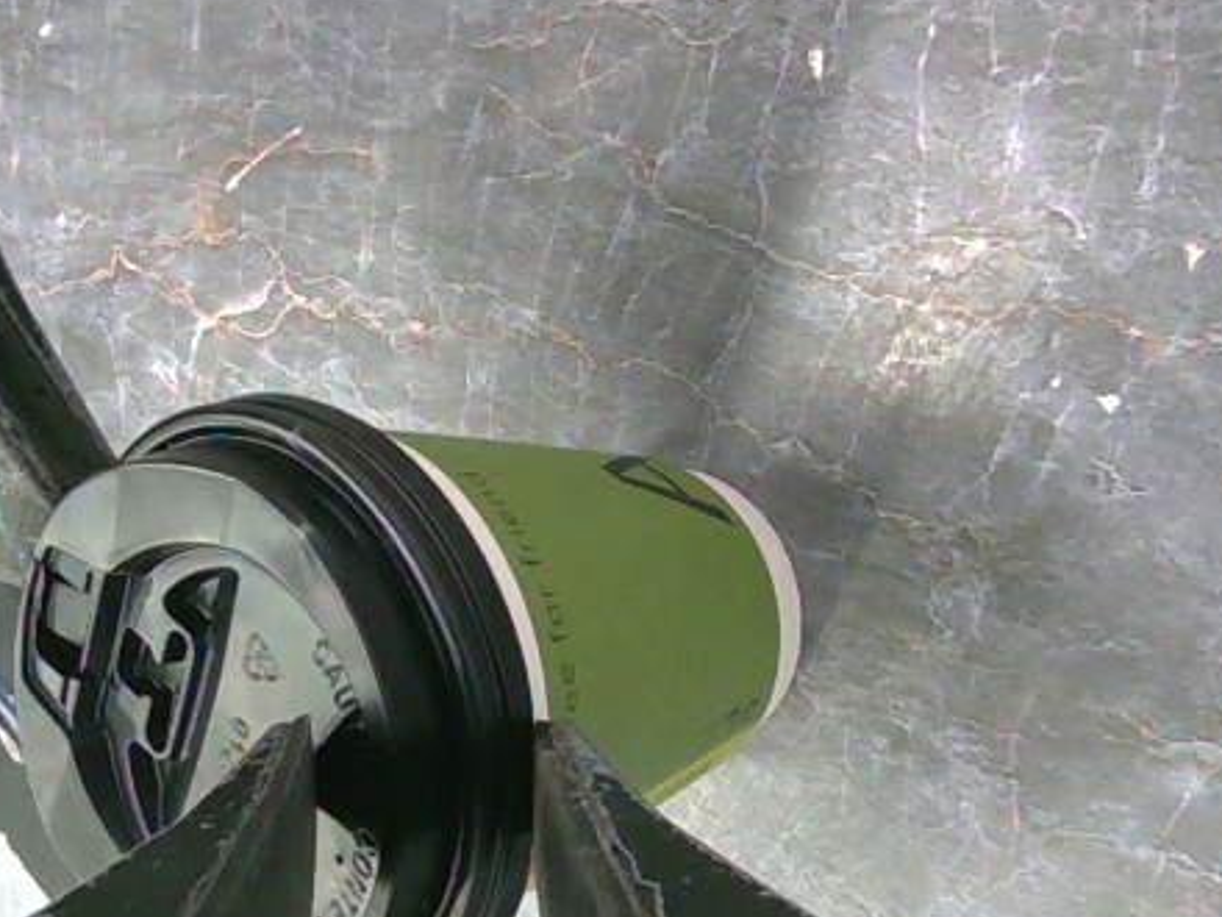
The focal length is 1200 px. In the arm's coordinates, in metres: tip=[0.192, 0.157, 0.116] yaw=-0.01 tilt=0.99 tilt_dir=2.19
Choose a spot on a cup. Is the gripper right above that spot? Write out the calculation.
Cup: pixel (642, 607)
Spot straight below the gripper: (671, 675)
Error right in the image ~ 0.002 m
Error up in the image ~ 0.012 m
Image right, in the arm's axes = (cos(yaw), sin(yaw)) = (cos(-0.01), sin(-0.01)) = (1.000, -0.010)
Image up, in the arm's axes = (-sin(yaw), cos(yaw)) = (0.010, 1.000)
Move = error right * image right + error up * image up = 0.002 * (1.000, -0.010) + 0.012 * (0.010, 1.000) = (0.002, 0.012) m
Goal = tip + move = (0.192, 0.157) + (0.002, 0.012) = (0.194, 0.169) m
Distance to move = sqrt(0.002**2 + 0.012**2) = 0.012 m
Lined up (within 0.02 m)? 0.012 < 0.02, so yes
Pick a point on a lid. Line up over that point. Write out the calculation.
Lid: pixel (209, 659)
Spot straight below the gripper: (671, 675)
Error right in the image ~ -0.025 m
Error up in the image ~ 0.009 m
Image right, in the arm's axes = (cos(yaw), sin(yaw)) = (cos(-0.01), sin(-0.01)) = (1.000, -0.010)
Image up, in the arm's axes = (-sin(yaw), cos(yaw)) = (0.010, 1.000)
Move = error right * image right + error up * image up = -0.025 * (1.000, -0.010) + 0.009 * (0.010, 1.000) = (-0.025, 0.009) m
Goal = tip + move = (0.192, 0.157) + (-0.025, 0.009) = (0.167, 0.166) m
Distance to move = sqrt((-0.025)**2 + 0.009**2) = 0.027 m
Lined up to begin with (within 0.02 m)? 0.027 >= 0.02, so no
